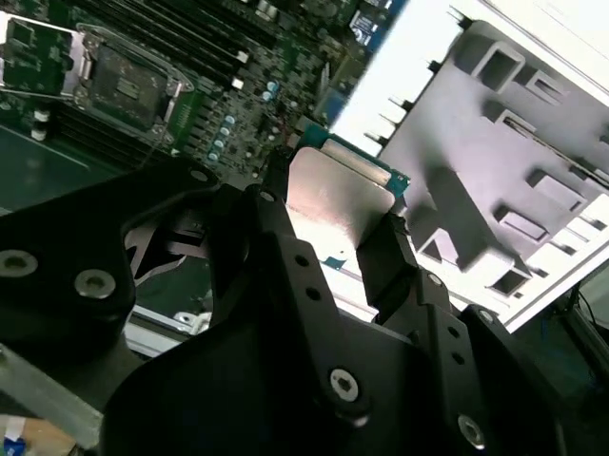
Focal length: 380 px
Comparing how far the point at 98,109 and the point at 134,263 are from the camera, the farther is the point at 98,109.
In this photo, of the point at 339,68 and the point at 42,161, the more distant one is the point at 42,161.
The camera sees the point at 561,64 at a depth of 32.0 centimetres.
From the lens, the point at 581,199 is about 37.3 centimetres away.
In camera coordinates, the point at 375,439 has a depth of 6.1 centimetres.
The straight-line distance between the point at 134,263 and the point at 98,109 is 31.5 centimetres.
